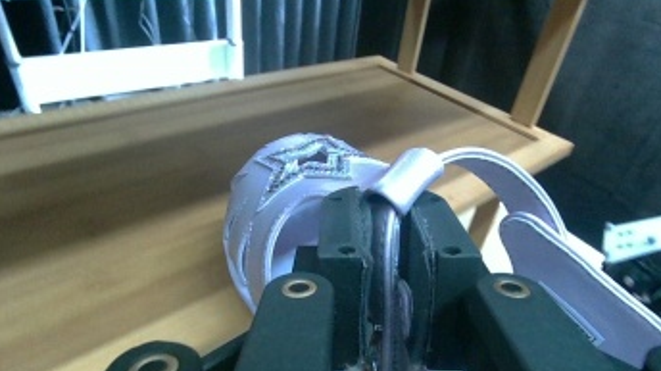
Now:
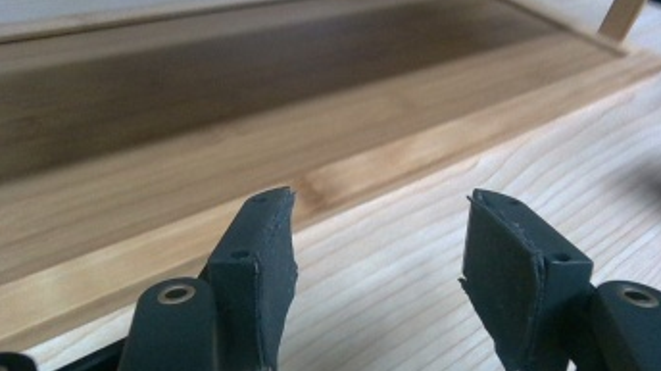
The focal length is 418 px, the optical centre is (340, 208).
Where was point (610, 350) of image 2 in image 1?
on the gripper
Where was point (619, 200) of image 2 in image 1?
out of view
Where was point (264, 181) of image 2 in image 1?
out of view
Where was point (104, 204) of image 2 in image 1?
out of view
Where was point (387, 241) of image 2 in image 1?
out of view
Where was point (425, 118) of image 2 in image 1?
out of view
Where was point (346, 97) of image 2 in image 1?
out of view
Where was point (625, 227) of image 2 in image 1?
out of view
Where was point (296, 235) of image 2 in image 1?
out of view
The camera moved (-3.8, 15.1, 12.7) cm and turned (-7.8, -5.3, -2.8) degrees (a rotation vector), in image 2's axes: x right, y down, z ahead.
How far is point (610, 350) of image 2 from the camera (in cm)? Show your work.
Same point in image 1: it moves with the camera, so can't triangulate
Depth: about 6.2 cm
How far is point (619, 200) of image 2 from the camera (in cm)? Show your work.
Same point in image 1: out of view, so can't triangulate
Depth: about 20.3 cm
